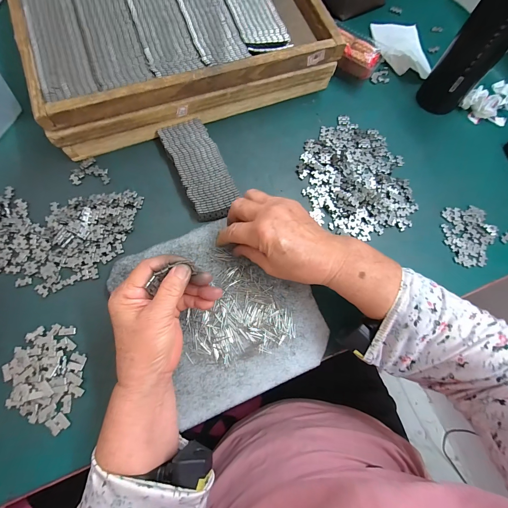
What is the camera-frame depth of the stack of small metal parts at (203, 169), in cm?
37.3
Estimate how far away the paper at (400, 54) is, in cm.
44.4
